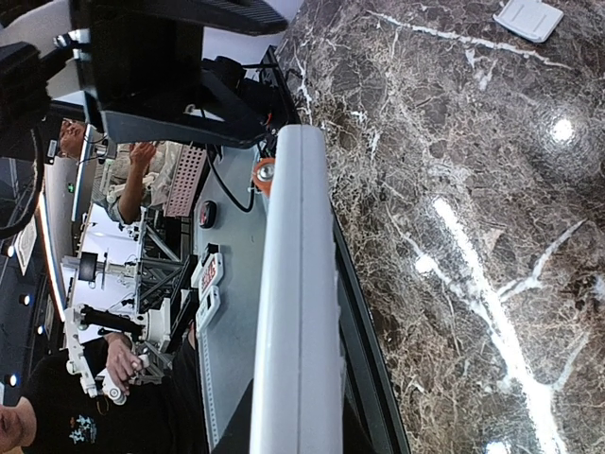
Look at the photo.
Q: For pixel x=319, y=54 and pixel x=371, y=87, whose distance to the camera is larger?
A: pixel x=319, y=54
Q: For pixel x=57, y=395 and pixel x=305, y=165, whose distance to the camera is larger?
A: pixel x=57, y=395
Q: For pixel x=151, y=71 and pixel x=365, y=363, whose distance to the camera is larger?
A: pixel x=365, y=363
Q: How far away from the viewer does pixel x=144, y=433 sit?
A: approx. 0.744 m
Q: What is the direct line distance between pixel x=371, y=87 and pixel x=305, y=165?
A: approx. 0.270 m
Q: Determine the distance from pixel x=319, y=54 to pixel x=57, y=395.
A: approx. 1.064 m
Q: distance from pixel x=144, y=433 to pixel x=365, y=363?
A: approx. 0.846 m
